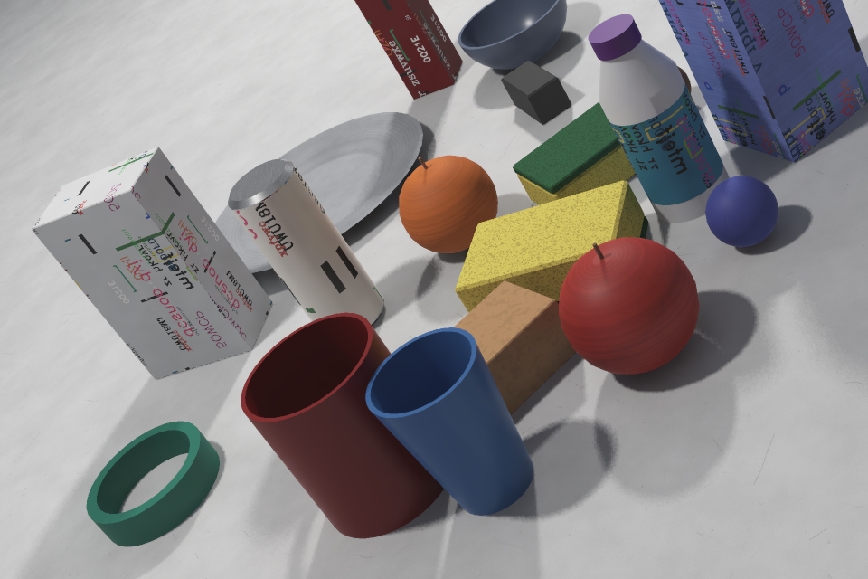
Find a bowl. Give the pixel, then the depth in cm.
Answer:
[508, 23], 120.5 cm

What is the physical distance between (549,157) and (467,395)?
11.96 inches

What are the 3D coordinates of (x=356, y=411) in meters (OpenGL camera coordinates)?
(-0.042, -0.066, -0.716)

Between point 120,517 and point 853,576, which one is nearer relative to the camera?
point 853,576

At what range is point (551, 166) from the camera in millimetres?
923

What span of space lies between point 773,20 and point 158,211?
0.448 meters

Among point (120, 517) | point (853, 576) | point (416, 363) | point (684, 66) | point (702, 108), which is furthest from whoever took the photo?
point (684, 66)

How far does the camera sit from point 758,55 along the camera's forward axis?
2.626 ft

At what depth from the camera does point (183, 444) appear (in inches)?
36.64

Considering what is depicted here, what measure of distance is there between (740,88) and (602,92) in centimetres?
9.1

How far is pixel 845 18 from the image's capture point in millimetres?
821

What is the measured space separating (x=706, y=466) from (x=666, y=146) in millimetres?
232

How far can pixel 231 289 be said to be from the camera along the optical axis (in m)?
1.005

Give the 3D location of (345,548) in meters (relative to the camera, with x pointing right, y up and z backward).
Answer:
(-0.051, -0.151, -0.764)

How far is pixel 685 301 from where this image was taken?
71.7 cm

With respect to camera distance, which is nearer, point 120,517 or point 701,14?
point 701,14

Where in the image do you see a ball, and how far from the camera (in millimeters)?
[741, 211], 767 millimeters

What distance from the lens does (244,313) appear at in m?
1.011

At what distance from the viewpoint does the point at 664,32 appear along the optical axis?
1.076 metres
